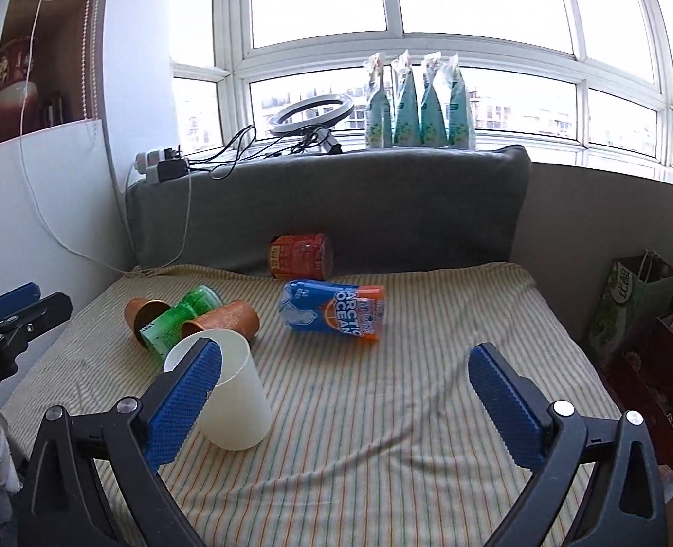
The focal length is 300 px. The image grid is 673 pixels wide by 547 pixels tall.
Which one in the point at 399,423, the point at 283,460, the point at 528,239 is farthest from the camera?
the point at 528,239

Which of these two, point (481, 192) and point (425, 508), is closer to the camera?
point (425, 508)

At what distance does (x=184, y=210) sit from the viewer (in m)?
0.544

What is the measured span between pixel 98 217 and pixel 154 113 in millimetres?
348

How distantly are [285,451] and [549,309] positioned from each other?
382 millimetres

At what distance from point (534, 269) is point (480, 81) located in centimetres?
94.9

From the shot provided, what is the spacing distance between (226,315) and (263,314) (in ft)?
0.317

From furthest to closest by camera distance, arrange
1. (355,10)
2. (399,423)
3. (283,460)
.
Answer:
(355,10), (399,423), (283,460)

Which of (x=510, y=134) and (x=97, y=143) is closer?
(x=97, y=143)

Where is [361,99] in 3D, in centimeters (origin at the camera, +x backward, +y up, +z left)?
(-108.8, 71.8, -10.2)

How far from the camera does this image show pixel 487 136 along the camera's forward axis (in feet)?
3.375

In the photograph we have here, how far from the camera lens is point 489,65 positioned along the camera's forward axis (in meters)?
0.895

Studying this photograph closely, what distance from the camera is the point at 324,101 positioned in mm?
802

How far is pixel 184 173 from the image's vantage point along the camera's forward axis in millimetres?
545

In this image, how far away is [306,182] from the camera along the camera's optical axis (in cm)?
49.1

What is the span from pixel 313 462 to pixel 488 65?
1377 millimetres

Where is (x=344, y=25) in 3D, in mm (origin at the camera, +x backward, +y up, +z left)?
(-929, 1022, -26)

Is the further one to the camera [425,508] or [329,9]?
[329,9]

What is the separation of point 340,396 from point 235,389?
119 mm

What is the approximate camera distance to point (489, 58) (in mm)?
875

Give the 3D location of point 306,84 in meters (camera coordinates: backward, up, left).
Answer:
(-1.101, 0.808, 0.134)

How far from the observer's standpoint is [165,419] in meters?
0.067

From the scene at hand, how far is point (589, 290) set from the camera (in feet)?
1.628
